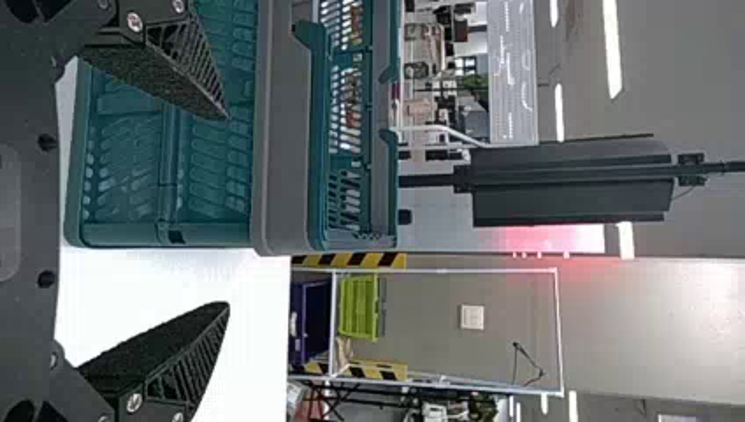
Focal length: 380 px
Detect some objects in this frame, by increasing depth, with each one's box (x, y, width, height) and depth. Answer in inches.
teal plastic crate: [65, 0, 193, 248]; 13.0 in
teal plastic crate: [295, 0, 104, 251]; 23.5 in
white perforated panel: [488, 0, 51, 146]; 64.7 in
green plastic crate: [339, 274, 41, 67]; 77.5 in

